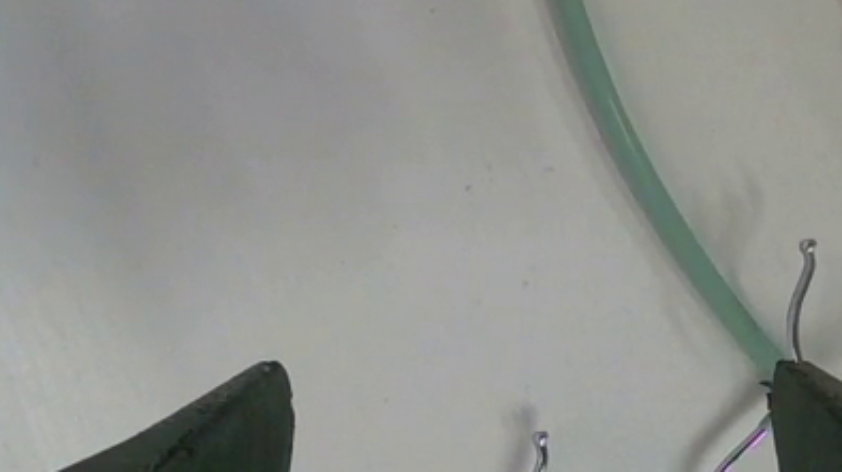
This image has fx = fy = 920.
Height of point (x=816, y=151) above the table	0.0 inches
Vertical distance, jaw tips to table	3.8 inches
